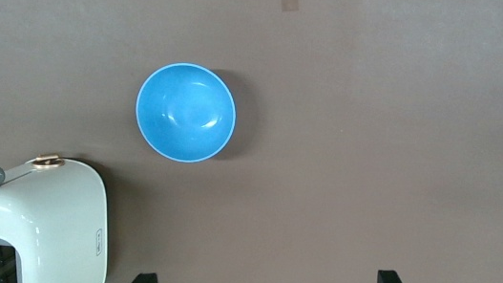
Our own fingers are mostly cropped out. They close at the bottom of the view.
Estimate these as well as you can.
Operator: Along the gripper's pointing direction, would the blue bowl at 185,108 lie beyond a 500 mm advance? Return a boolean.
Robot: false
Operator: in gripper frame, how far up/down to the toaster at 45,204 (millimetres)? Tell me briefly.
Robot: Go 42 mm down.
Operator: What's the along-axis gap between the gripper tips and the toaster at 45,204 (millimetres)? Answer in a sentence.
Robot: Along the gripper's pointing direction, the toaster at 45,204 lies ahead of the fingertips by 280 mm.
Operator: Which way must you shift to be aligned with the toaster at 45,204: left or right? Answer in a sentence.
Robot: In the photo, the toaster at 45,204 is found to the left of the gripper.
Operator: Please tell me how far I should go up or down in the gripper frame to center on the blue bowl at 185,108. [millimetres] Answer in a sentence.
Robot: From the hand camera's perspective, the blue bowl at 185,108 is offset from the gripper centerline by 73 mm up.
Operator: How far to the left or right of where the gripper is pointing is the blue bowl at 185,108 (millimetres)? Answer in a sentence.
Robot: The TCP must translate sideways to align with the blue bowl at 185,108, by 149 mm to the left.
